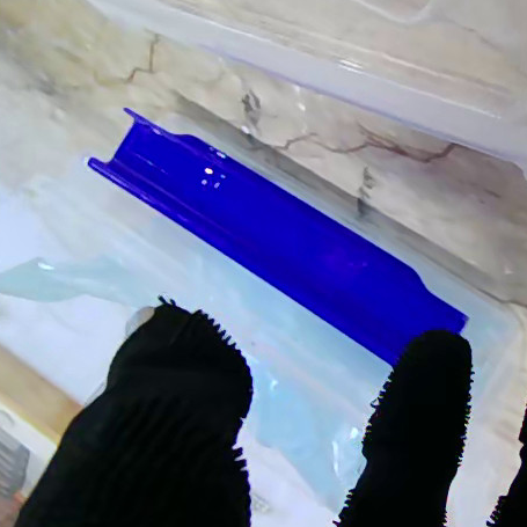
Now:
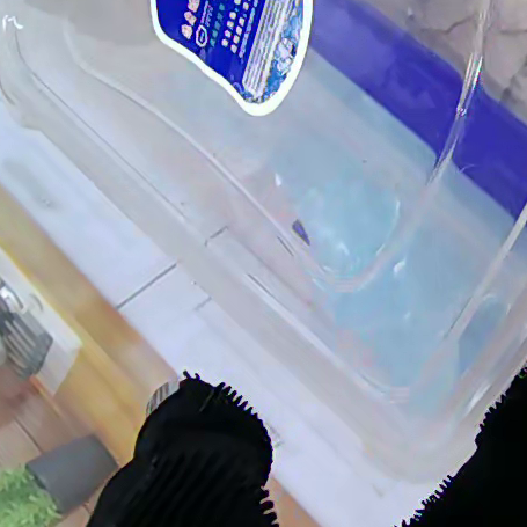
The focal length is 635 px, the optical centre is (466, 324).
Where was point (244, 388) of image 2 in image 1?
hidden
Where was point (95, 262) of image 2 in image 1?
[54, 363]
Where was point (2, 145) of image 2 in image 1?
out of view
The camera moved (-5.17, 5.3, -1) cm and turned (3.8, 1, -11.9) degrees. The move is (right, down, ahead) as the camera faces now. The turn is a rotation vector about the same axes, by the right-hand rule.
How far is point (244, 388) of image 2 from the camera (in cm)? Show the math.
Match in image 1: hidden, so can't triangulate
Estimated depth ≈ 55.7 cm
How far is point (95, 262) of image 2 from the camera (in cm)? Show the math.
Match in image 1: (54, 363)
Lens distortion: small
Corrected for the turn = (54, 363) rotated by (-3.8, -1, 11.9) degrees = (34, 317)
Parallax in x = 34 − 95 = -61 px
Pixels from centre = 34 − 466 = -432 px
Depth = (focal length × move right − pixels from centre × move ahead) / parallax = (635 × (-5.17) − (-432) × (-1)) / (-61) = (-3282.95 − 432) / (-61) = -3714.95 / (-61) = 60.9 cm
